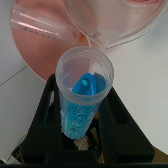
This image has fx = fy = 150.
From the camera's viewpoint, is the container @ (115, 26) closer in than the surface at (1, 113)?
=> yes
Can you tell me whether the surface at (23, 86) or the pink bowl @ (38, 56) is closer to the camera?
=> The closer one is the pink bowl @ (38, 56).
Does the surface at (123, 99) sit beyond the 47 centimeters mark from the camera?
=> no
